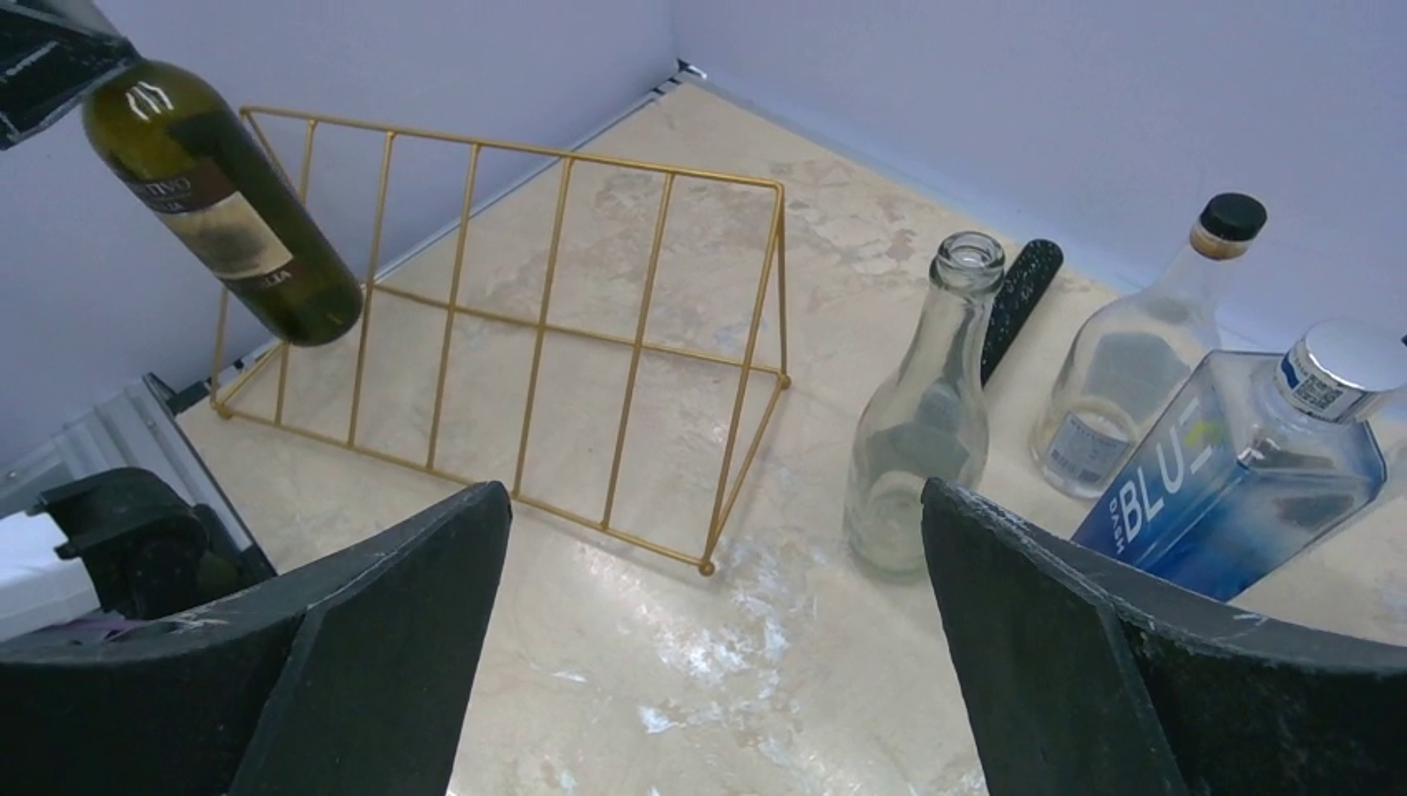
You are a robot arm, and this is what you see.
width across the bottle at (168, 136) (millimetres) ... 68
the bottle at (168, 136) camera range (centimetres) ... 40
